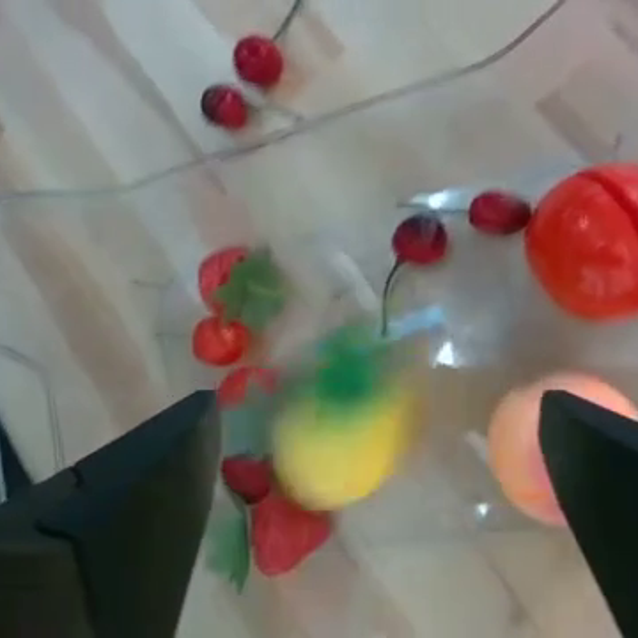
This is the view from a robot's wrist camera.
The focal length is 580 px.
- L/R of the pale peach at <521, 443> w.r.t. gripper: Right
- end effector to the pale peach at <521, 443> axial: 3 inches
